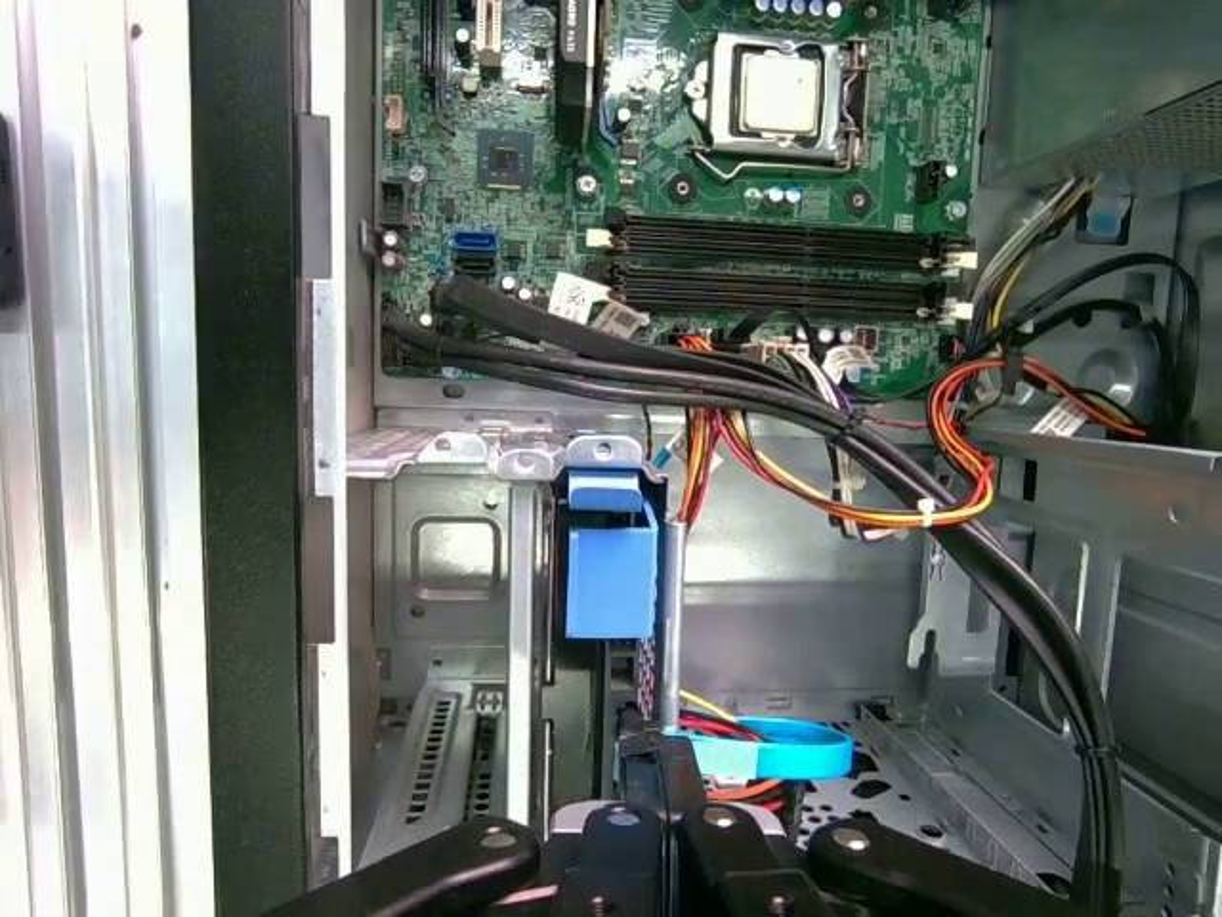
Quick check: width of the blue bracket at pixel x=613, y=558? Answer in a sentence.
A gripper closing on the blue bracket at pixel x=613, y=558 needs an opening of about 2.1 centimeters.

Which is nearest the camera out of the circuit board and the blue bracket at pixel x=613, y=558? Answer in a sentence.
Of the circuit board and the blue bracket at pixel x=613, y=558, the one in front from the camera's view is the blue bracket.

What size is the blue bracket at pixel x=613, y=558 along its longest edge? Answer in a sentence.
From one end to the other, the blue bracket at pixel x=613, y=558 is roughly 4.0 centimeters.

